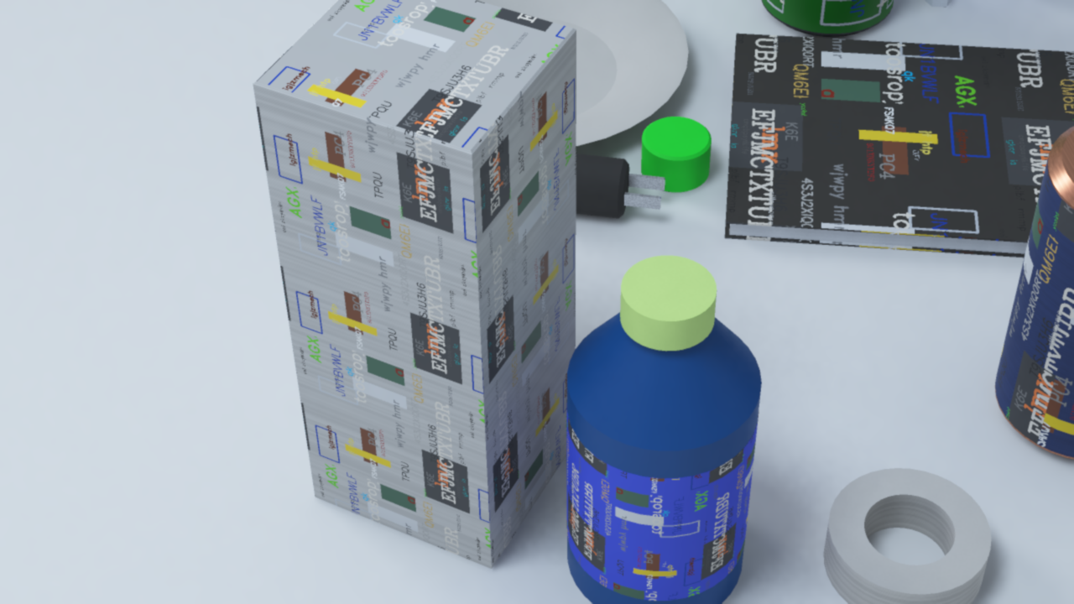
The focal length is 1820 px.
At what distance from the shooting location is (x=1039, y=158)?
2.651 feet

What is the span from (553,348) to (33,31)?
0.393 metres

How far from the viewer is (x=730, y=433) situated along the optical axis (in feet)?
1.908

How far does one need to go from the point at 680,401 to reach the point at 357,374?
0.116 metres

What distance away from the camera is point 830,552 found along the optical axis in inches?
25.54

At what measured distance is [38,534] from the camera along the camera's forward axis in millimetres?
675

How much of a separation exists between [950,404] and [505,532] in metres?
0.187

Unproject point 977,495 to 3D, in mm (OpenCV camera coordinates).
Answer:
(165, 72, 683)

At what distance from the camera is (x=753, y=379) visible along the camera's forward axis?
0.594m

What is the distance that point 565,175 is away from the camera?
1.969ft

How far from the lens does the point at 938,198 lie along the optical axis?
0.790 meters

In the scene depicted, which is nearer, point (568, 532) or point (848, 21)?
point (568, 532)

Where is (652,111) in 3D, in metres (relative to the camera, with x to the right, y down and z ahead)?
(0.052, -0.086, 0.825)

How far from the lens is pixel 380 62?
55.6cm

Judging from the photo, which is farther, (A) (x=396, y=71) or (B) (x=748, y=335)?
(B) (x=748, y=335)

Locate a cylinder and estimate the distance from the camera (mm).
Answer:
(676, 153), 797 mm

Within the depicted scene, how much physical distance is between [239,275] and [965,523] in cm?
31.8

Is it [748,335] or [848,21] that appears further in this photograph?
[848,21]
